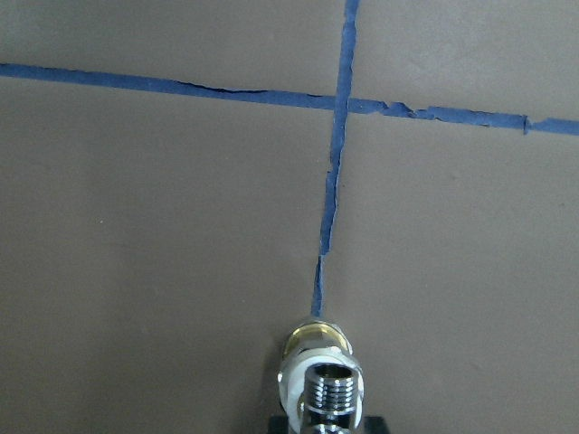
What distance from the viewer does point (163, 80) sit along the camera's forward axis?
29.7 cm

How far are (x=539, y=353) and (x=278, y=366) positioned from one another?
0.571ft

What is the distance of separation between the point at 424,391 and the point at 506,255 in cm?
10.6

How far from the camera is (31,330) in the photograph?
29.0 centimetres

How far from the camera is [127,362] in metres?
0.286

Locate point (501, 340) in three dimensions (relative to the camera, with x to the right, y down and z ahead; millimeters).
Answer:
(140, 83, 278)

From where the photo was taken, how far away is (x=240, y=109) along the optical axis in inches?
11.55

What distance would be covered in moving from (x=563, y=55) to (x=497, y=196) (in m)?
0.109

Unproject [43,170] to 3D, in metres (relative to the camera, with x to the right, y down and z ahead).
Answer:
(-0.175, -0.032, 0.296)

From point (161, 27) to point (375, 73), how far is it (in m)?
0.156

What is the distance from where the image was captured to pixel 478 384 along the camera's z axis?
27.7 centimetres

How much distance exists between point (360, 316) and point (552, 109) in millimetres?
193

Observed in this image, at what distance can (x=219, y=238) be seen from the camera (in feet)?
0.947

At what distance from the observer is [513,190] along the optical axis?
11.14 inches

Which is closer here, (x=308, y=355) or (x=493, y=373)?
(x=308, y=355)

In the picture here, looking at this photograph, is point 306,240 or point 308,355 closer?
point 308,355

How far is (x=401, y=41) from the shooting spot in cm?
29.2

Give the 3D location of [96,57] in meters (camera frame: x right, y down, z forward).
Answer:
(-0.139, -0.114, 0.300)

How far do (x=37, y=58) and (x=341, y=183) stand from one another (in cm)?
23.7

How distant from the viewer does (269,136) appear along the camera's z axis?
0.957 ft
